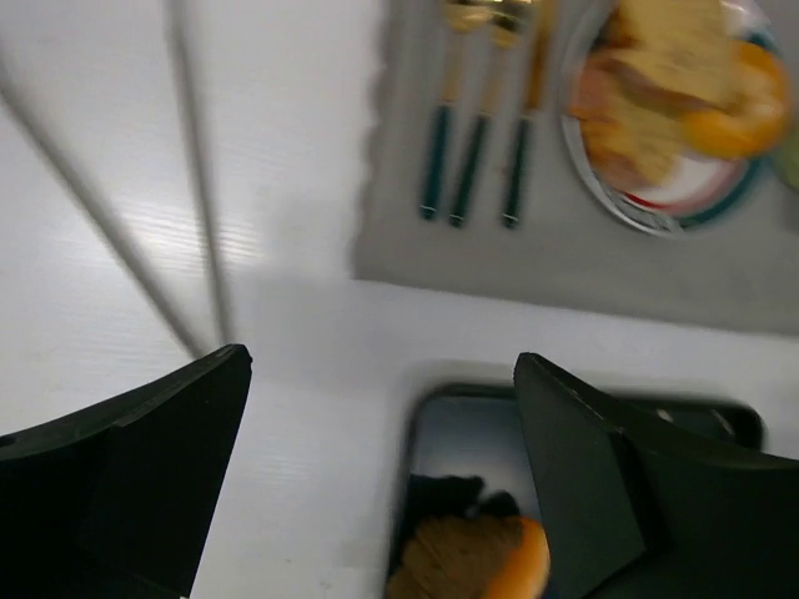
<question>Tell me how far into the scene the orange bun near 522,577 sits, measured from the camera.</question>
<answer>36.5 cm</answer>
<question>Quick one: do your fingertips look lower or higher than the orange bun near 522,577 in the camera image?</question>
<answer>higher</answer>
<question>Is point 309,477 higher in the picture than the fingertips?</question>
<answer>no</answer>
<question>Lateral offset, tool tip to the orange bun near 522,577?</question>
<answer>9.8 cm to the right</answer>
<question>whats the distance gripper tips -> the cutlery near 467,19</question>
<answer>29.4 cm</answer>
